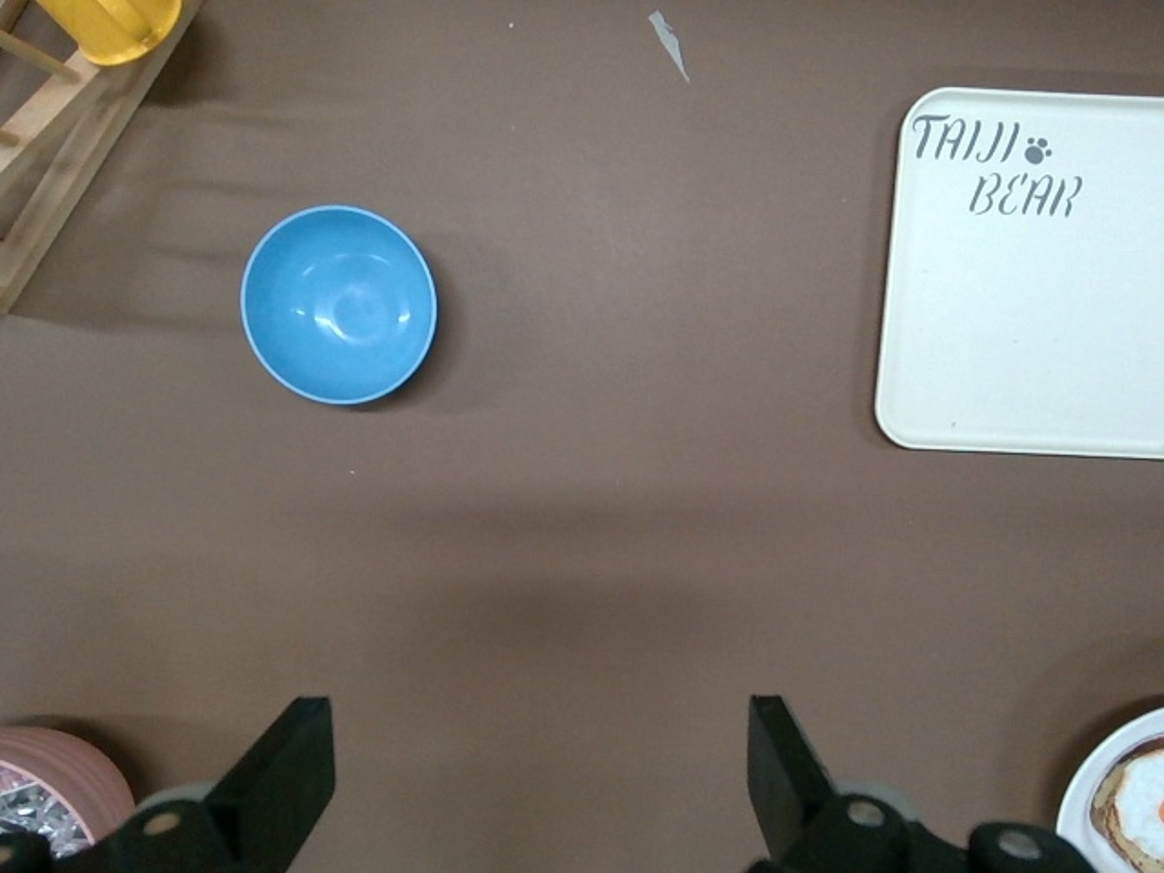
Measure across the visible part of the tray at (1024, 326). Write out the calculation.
Actual span ≈ 26.8 cm
Edges: (1018, 451), (1033, 93)
Span in the image = √((1033 - 1018)² + (451 - 93)²) = 358 px
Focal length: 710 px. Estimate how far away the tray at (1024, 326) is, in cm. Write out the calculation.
Depth = focal length × actual span / span in the image = 710 × 26.8 / 358 = 53.2 cm
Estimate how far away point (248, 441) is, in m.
0.548
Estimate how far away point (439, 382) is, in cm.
54.3
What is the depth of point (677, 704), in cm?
57.7
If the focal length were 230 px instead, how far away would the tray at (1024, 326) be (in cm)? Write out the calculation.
Depth = focal length × actual span / span in the image = 230 × 26.8 / 358 = 17.2 cm
